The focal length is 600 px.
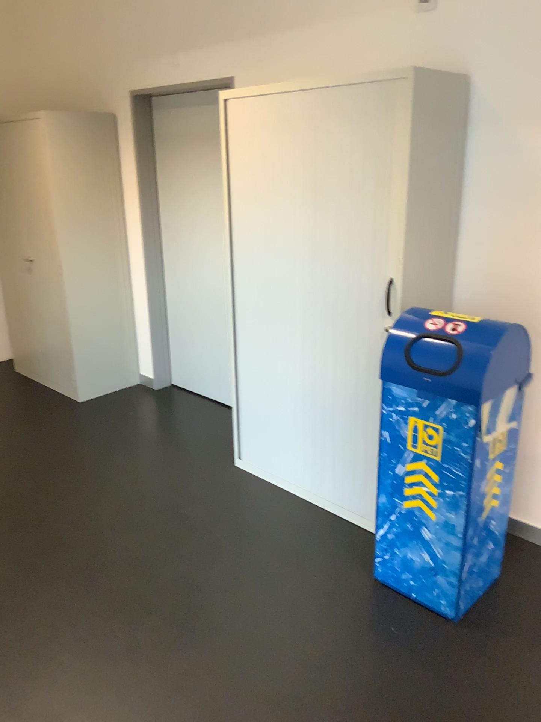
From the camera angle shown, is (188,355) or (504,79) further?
(188,355)

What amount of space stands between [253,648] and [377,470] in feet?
2.61

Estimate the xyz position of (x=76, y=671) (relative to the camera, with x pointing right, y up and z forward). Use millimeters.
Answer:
(-632, -1040, 1961)

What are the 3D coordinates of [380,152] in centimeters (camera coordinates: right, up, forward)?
(42, 75, 225)

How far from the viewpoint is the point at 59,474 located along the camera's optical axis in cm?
322

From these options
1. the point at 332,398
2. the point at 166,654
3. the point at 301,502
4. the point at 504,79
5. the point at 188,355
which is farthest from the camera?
the point at 188,355

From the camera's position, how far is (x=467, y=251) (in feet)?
8.30

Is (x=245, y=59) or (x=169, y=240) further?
(x=169, y=240)

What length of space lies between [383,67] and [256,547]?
6.97ft

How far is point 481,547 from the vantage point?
83.7 inches

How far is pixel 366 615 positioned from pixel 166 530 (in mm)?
986

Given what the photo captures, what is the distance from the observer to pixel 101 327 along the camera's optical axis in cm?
422

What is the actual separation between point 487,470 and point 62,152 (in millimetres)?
3158

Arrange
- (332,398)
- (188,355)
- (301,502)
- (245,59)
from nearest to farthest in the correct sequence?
(332,398) → (301,502) → (245,59) → (188,355)

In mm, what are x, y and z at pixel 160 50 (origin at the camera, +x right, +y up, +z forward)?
(-652, 1812, 3596)

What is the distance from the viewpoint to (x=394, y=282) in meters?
2.31

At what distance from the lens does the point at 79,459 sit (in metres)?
3.37

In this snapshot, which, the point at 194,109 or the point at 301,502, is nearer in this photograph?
the point at 301,502

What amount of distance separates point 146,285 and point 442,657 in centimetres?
307

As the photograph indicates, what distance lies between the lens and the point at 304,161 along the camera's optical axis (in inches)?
98.5

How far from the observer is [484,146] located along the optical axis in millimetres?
2400

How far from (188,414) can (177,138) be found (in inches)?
70.8

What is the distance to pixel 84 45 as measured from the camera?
13.3 feet
